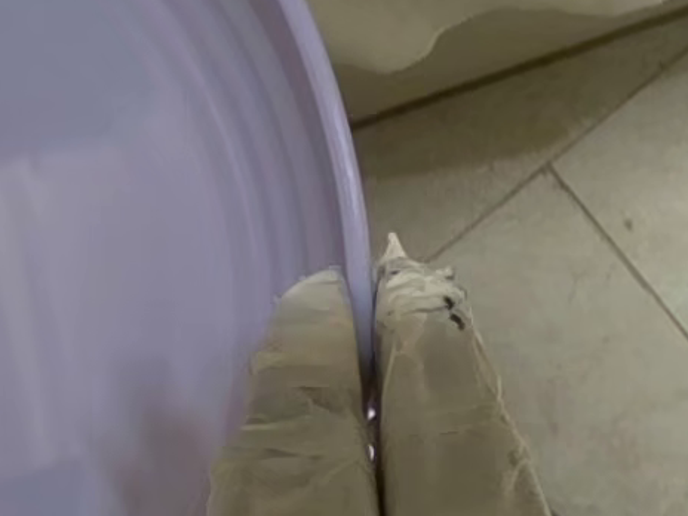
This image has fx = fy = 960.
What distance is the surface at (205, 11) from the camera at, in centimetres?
15.5 cm.
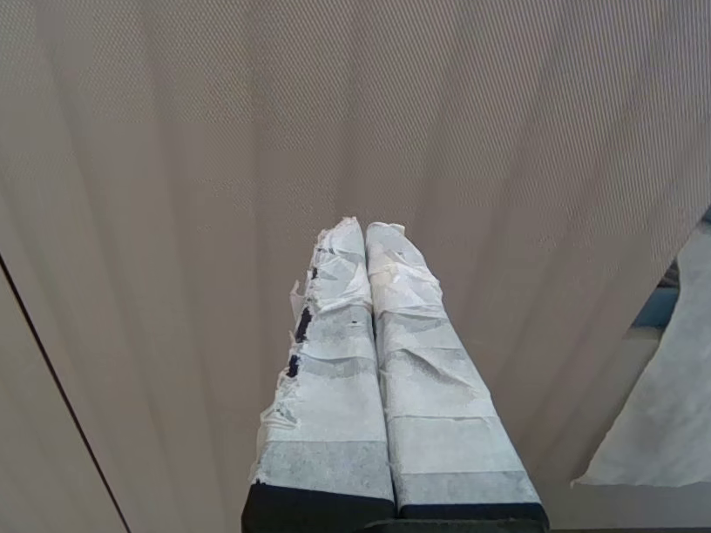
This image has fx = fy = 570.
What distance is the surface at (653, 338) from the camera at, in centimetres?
45.4 cm.
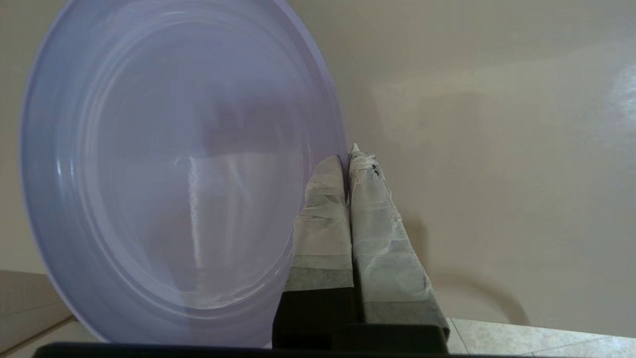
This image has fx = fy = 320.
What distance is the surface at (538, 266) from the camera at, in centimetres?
12.9 cm.
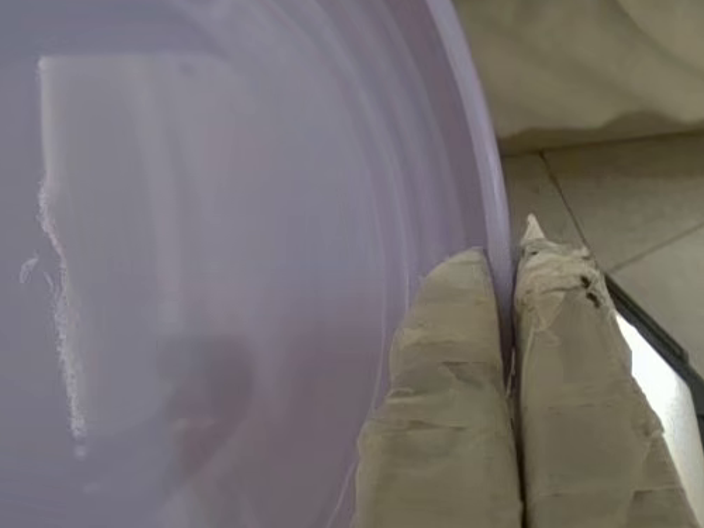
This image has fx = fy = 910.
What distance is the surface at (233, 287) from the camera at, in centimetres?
17.3 cm.
